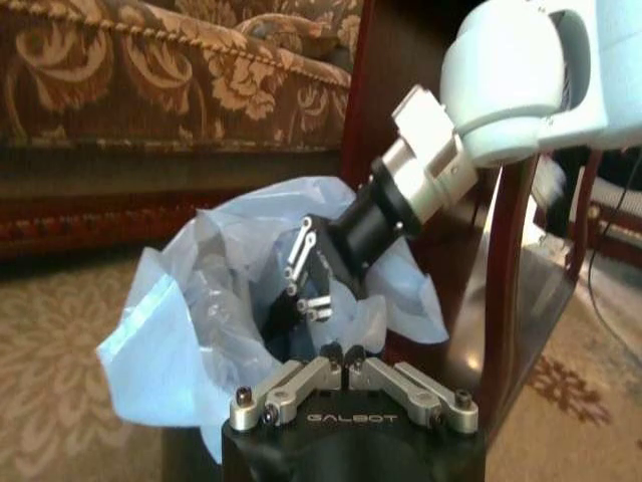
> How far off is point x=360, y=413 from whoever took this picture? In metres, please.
0.133 metres
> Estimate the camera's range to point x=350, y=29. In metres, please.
1.264 metres
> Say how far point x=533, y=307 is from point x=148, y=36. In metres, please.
1.213 metres
